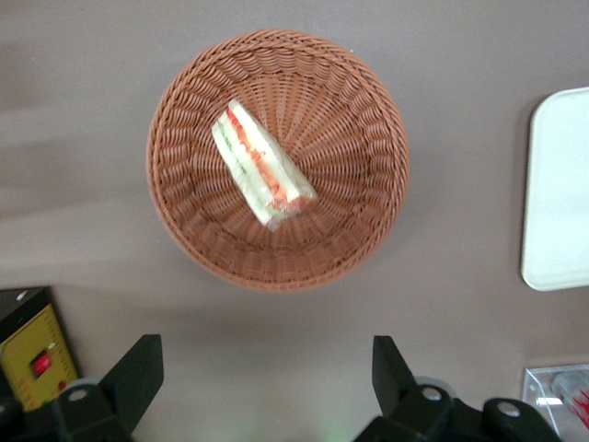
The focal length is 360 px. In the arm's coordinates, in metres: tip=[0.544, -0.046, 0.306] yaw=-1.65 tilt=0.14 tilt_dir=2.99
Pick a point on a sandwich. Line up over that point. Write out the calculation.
Sandwich: pixel (262, 163)
Going straight down, the gripper lands at: (284, 221)
Offset right in the picture ≈ -0.021 m
Offset up in the picture ≈ 0.052 m
Picture right, in the arm's axes = (cos(yaw), sin(yaw)) = (cos(-1.65), sin(-1.65)) = (-0.079, -0.997)
Picture up, in the arm's axes = (-sin(yaw), cos(yaw)) = (0.997, -0.079)
Move = offset right × picture right + offset up × picture up = -0.021 × (-0.079, -0.997) + 0.052 × (0.997, -0.079) = (0.054, 0.017) m
Goal = tip + move = (0.544, -0.046) + (0.054, 0.017) = (0.598, -0.029) m
Length of the move = √(0.054² + 0.017²) = 0.057 m
Lined up to begin with (within 0.02 m)? 0.057 ≥ 0.02, so no
